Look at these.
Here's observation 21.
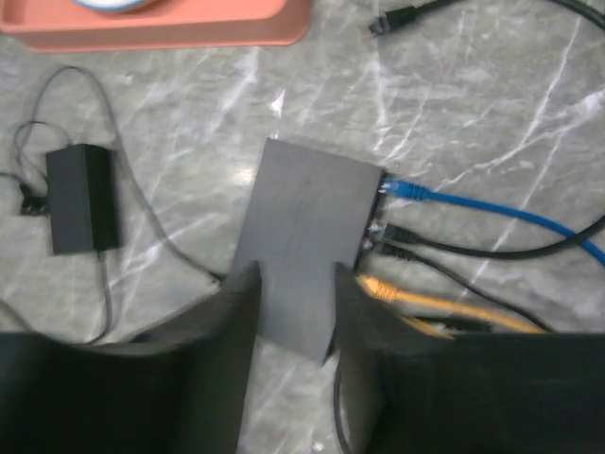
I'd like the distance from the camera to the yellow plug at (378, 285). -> 278 mm
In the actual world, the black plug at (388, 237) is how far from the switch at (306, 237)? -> 62 mm
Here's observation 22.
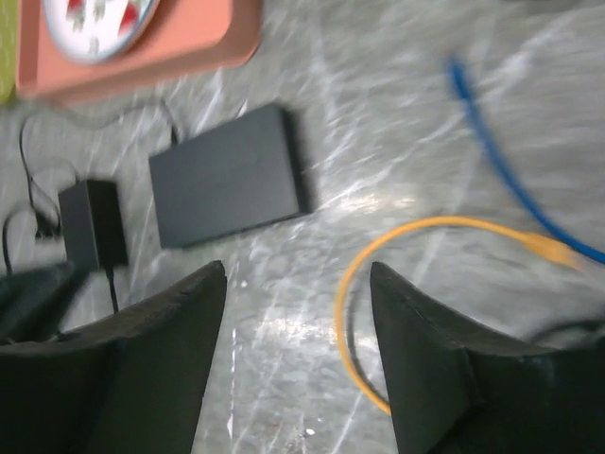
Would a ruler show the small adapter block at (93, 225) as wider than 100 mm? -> no
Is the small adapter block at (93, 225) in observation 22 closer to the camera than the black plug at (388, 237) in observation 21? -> no
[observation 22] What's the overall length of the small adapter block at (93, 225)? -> 100 mm
